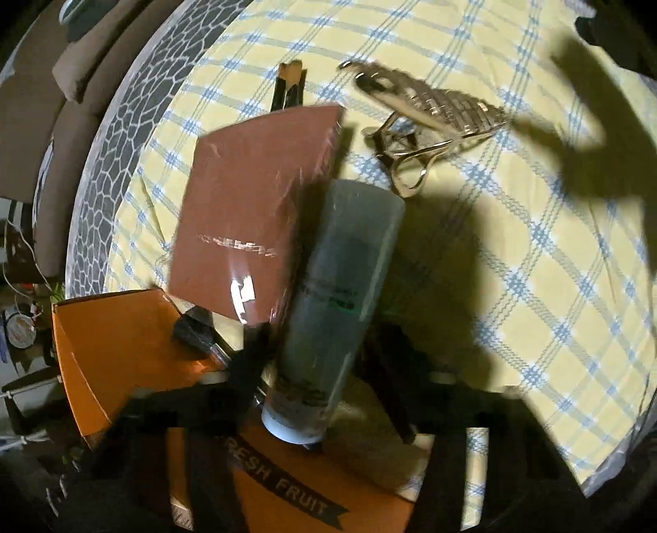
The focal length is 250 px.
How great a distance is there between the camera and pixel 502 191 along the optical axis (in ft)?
0.32

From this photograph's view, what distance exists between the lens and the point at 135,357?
0.12 meters

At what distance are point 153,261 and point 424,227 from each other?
0.666 ft

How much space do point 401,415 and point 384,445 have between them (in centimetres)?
8.1

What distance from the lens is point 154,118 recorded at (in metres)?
0.17

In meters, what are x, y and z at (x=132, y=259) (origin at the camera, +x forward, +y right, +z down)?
(0.194, -0.185, -0.011)

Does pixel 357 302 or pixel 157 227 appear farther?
pixel 157 227

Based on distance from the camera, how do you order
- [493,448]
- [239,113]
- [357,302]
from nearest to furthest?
[493,448] → [357,302] → [239,113]

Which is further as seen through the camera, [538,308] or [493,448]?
[538,308]

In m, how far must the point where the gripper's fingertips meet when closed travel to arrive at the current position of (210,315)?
0.08

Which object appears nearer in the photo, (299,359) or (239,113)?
(299,359)

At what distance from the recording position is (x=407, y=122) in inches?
4.20

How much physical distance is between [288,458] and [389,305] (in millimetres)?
106

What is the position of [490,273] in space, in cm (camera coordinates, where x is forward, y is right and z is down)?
(10.2, 7.8, 0.1)

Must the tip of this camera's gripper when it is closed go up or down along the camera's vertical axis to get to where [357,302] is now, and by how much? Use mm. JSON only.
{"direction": "up", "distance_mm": 23}

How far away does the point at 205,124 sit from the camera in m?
0.15

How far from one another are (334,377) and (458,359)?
64 millimetres

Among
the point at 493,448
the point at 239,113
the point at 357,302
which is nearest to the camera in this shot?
the point at 493,448

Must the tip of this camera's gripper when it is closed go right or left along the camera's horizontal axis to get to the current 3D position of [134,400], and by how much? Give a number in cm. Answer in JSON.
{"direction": "left", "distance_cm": 6.3}

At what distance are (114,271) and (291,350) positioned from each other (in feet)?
0.83

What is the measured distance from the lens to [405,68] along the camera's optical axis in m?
0.10

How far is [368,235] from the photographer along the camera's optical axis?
88mm

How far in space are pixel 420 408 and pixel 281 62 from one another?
20.1 cm

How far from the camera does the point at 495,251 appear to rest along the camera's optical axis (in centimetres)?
10.0

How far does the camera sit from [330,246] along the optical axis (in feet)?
0.30

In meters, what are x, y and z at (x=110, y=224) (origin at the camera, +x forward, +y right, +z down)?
(0.212, -0.246, -0.054)

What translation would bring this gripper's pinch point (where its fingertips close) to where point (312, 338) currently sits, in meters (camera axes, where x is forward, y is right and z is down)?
(-0.037, -0.005, -0.009)
